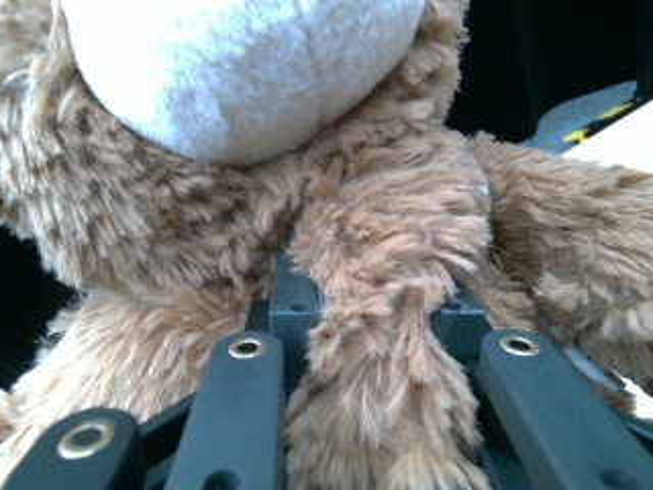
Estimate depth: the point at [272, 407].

approximately 2.4 in

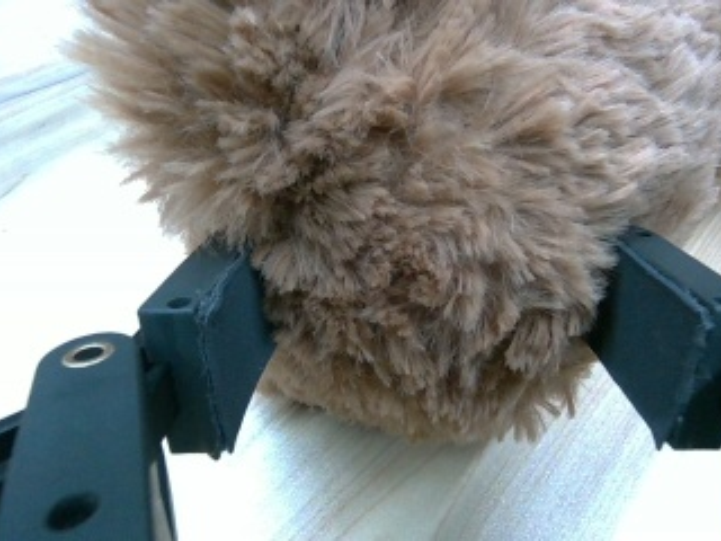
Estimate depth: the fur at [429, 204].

approximately 3.3 in

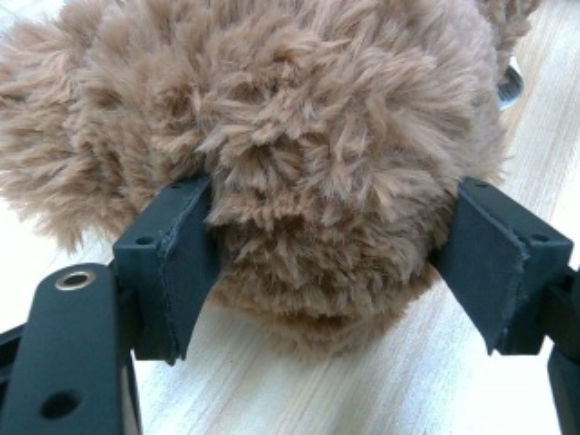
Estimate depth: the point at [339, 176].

approximately 3.5 in

